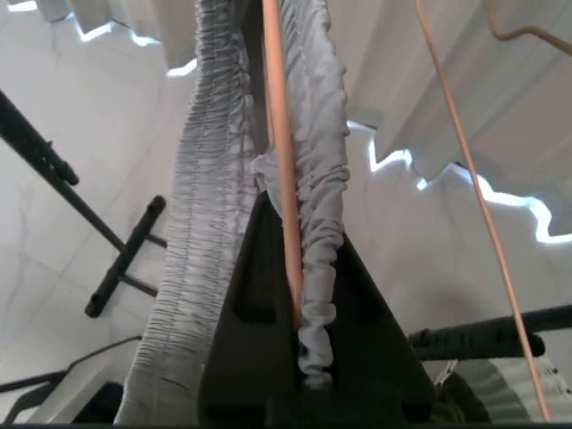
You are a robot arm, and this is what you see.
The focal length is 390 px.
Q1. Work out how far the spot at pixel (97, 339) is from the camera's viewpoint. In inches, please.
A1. Looks like 42.2 inches.

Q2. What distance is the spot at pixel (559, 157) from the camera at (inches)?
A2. 45.2 inches or so.

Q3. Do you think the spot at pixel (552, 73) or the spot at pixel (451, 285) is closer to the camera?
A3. Should be the spot at pixel (552, 73).

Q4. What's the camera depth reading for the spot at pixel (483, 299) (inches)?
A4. Maybe 49.1 inches.

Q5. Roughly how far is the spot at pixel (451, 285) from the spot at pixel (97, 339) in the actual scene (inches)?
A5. Looks like 42.4 inches.

